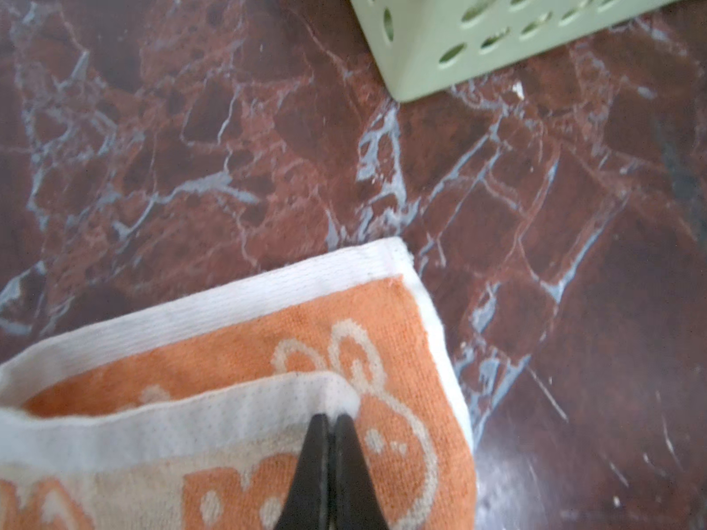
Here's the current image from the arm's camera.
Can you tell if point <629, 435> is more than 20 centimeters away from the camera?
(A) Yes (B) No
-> B
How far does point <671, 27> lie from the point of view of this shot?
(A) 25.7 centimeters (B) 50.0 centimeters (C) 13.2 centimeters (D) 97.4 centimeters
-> C
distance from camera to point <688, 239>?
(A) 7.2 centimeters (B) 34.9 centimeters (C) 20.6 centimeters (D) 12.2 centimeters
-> D
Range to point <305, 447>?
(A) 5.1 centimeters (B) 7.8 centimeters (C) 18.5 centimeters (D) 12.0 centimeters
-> B
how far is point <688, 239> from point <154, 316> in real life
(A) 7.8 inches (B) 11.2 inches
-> A
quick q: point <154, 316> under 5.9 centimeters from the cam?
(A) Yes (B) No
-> B
